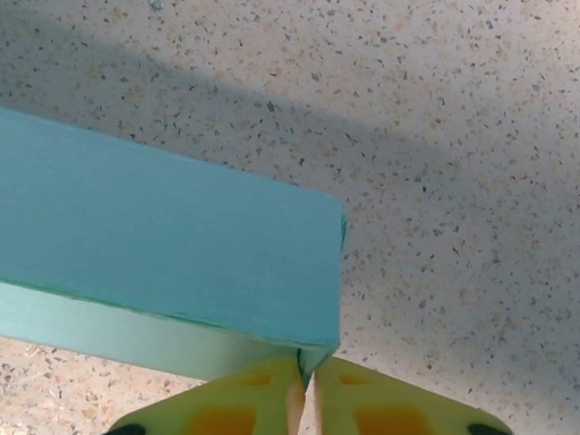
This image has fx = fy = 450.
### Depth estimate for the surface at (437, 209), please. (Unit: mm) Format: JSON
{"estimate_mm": 209}

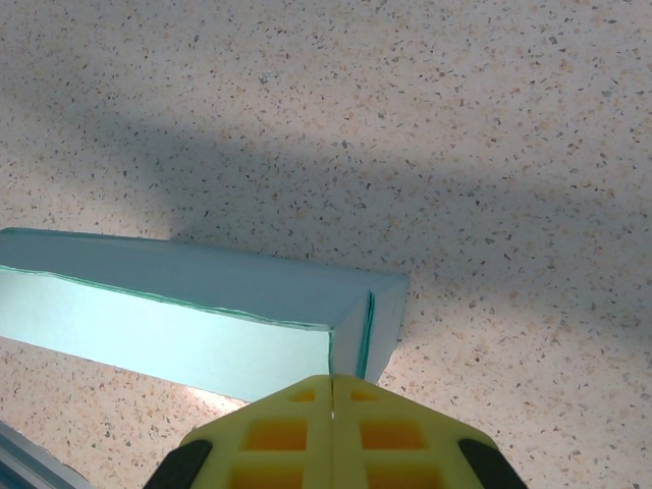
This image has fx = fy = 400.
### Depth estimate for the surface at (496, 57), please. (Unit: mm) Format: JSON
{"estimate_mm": 218}

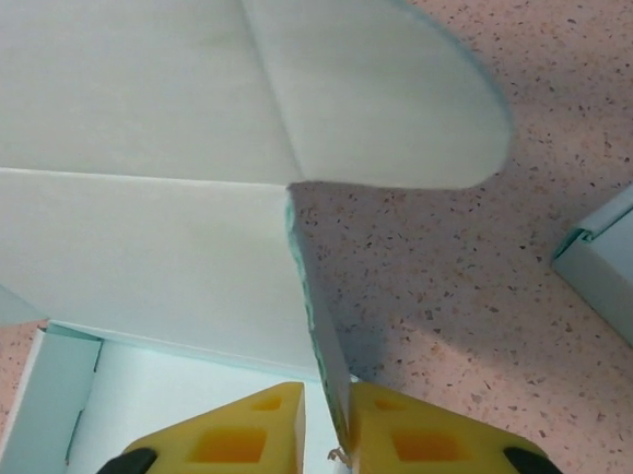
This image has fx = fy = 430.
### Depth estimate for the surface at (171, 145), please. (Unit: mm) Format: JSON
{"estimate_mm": 73}

